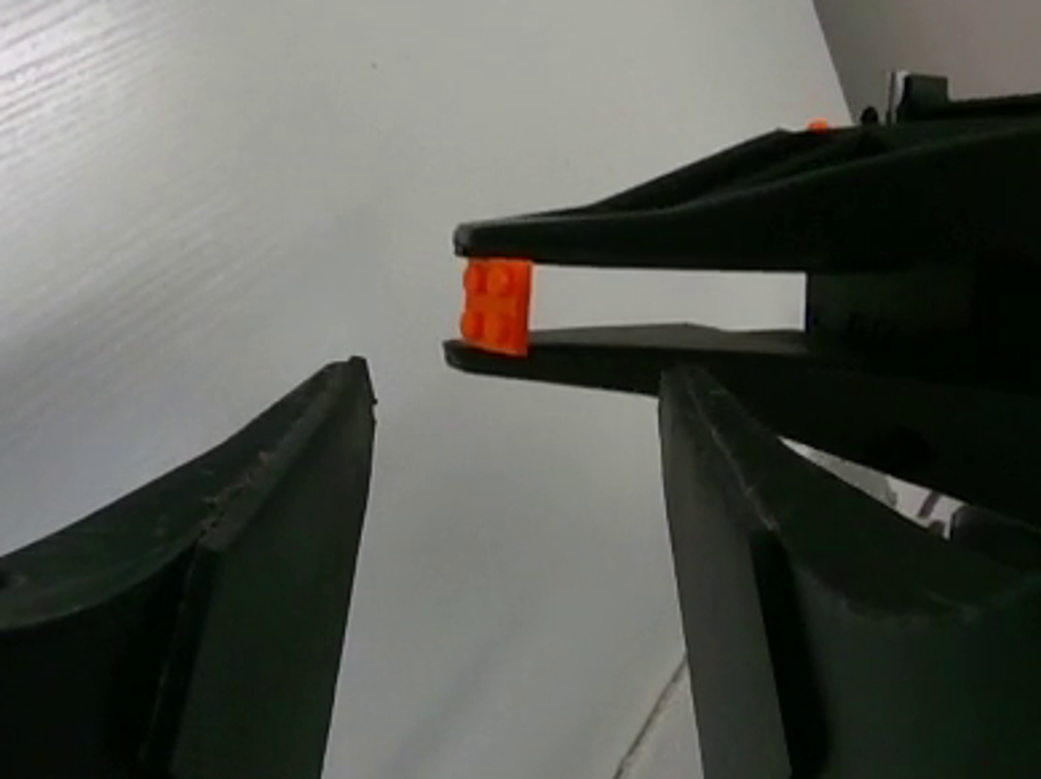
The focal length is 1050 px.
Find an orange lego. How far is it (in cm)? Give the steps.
Position in the image: (499, 285)
Edges: (494, 351), (498, 260)
Apparent span = √((498 - 494)² + (351 - 260)²) = 91 px
Actual span ≈ 1.6 cm
Depth = focal length · actual span / apparent span = 1050 · 1.6 / 91 = 18.5 cm
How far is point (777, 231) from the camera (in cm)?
17.1
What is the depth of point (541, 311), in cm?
48.3
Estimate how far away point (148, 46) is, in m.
0.348
